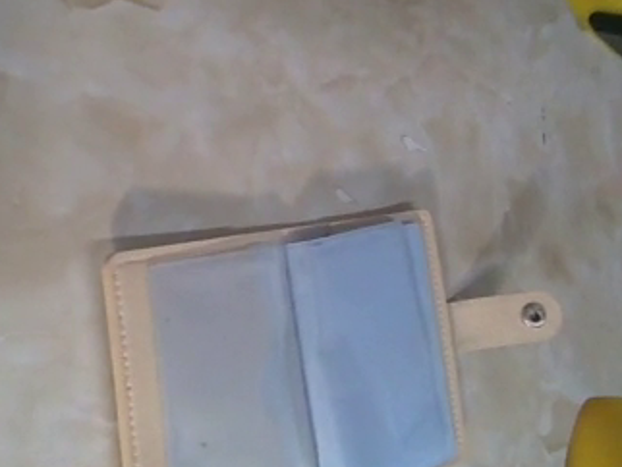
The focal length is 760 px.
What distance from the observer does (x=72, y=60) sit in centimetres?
22.6

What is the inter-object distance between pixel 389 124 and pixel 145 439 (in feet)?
0.560

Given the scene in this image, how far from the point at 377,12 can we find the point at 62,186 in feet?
0.579

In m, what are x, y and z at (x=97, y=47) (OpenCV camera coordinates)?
(-0.068, -0.059, 0.233)

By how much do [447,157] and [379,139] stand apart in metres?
0.047

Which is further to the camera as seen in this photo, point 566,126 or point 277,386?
point 566,126

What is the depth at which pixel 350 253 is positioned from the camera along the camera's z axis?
294 millimetres

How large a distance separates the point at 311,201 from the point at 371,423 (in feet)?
0.276

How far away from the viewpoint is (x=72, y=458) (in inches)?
8.49

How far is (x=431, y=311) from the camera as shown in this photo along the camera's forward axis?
1.069 feet

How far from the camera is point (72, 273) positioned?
0.723ft

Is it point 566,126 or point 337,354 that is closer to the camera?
point 337,354

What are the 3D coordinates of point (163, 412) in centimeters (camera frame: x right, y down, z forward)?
(-4.5, 5.4, 23.4)

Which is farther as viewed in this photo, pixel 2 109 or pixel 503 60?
pixel 503 60

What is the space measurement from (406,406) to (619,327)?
19.5cm

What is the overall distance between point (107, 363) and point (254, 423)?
0.055 metres

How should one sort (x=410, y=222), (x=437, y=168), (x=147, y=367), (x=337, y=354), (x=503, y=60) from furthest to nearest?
(x=503, y=60), (x=437, y=168), (x=410, y=222), (x=337, y=354), (x=147, y=367)

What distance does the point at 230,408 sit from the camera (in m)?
0.249

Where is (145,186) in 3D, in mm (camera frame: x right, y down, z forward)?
(-53, -15, 242)

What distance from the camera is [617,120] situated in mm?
487

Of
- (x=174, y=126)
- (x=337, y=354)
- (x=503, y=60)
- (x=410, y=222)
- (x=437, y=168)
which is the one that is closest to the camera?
(x=174, y=126)

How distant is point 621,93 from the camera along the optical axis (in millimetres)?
497

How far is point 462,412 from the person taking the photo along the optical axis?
34.5 centimetres
